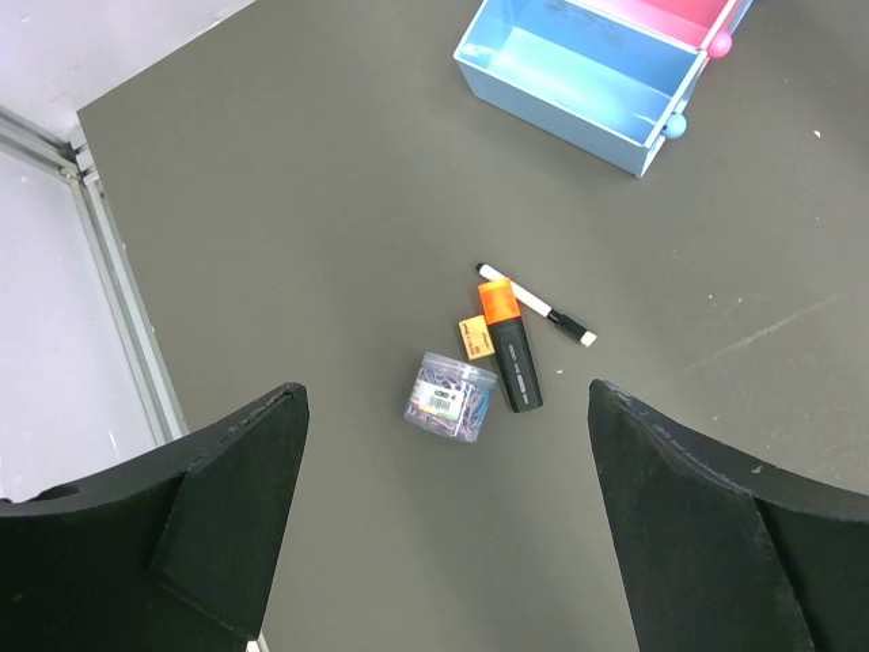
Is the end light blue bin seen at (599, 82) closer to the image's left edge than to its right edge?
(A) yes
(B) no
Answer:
B
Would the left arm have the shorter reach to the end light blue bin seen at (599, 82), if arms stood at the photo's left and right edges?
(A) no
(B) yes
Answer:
A
